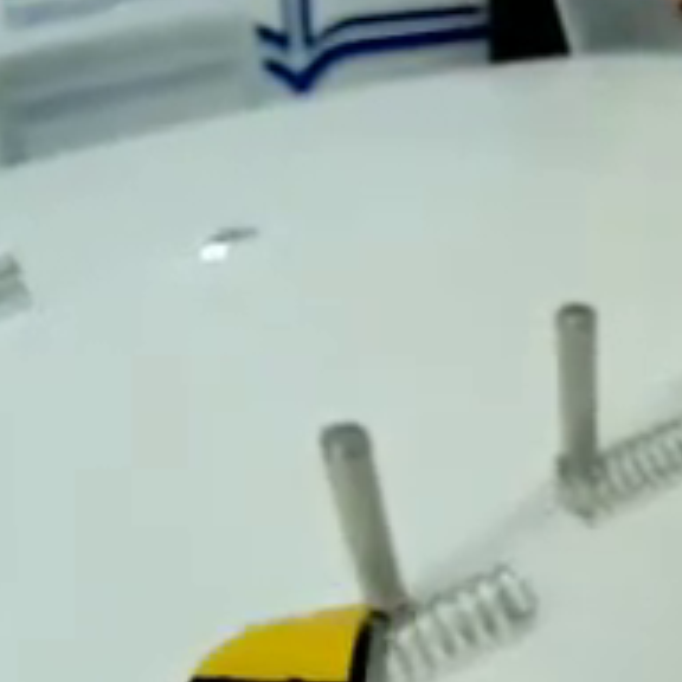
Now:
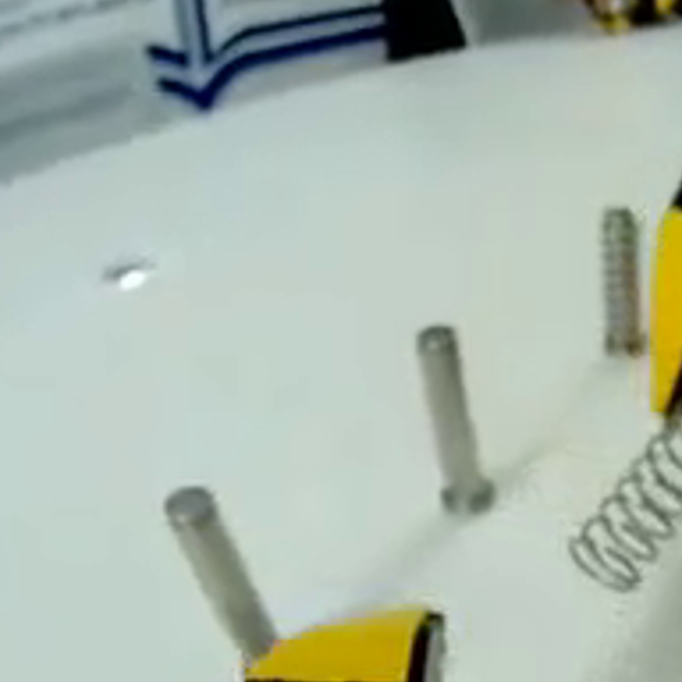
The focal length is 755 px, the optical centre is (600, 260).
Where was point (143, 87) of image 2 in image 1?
[249, 63]
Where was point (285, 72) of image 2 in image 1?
[387, 63]
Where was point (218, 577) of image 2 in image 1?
[358, 513]
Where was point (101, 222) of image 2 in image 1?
[207, 189]
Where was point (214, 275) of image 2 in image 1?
[326, 249]
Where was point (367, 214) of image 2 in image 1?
[477, 206]
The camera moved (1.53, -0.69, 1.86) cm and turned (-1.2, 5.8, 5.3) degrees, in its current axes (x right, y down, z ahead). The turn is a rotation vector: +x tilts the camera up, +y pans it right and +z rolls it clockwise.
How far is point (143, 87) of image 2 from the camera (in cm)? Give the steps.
Match in image 1: (249, 63)
Lens distortion: too large to triangulate
Depth by eye ≈ 93.7 cm
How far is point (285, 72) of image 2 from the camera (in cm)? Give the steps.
Match in image 1: (387, 63)
Lens distortion: too large to triangulate
Depth by eye ≈ 226.6 cm
